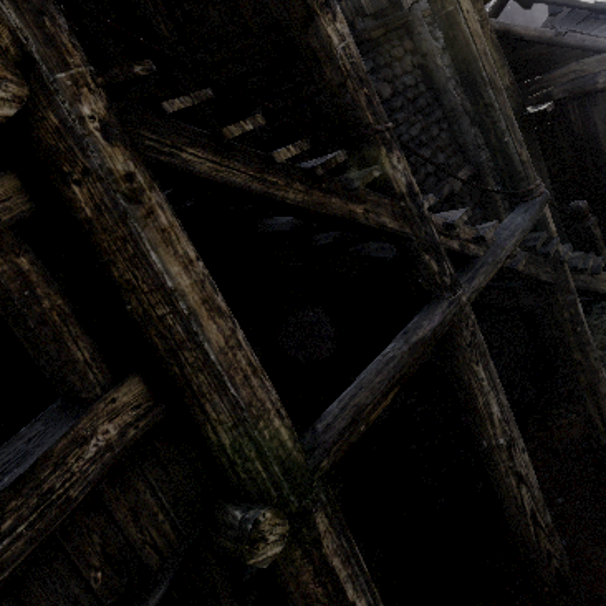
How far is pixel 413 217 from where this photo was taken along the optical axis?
4524 millimetres

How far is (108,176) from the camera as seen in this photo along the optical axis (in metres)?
2.80

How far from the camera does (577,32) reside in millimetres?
11795

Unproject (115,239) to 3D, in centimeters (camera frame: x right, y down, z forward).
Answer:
(-99, -35, 286)

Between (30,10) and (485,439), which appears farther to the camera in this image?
(485,439)

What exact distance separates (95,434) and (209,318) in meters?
0.82

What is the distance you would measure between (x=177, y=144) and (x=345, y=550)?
112 inches

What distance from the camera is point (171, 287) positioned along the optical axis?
300cm

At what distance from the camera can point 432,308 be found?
4.71m

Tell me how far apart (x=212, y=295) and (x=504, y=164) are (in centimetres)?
437

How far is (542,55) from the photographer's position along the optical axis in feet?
41.0

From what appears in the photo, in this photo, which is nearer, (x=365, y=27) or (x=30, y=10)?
(x=30, y=10)

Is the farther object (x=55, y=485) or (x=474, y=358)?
(x=474, y=358)

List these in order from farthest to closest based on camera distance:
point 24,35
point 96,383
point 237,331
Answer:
point 237,331
point 96,383
point 24,35

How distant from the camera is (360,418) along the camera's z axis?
12.9 feet

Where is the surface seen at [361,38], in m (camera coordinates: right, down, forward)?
(0.87, -3.95, 7.43)

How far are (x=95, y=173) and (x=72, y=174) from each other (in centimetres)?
11

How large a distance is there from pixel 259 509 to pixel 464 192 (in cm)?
733

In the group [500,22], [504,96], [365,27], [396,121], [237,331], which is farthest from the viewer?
[500,22]

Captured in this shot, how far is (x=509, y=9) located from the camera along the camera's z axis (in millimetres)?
44531

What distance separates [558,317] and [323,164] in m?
4.45

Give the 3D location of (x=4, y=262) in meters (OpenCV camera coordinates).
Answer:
(-1.45, -0.22, 2.69)

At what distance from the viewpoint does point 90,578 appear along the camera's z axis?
9.63 ft
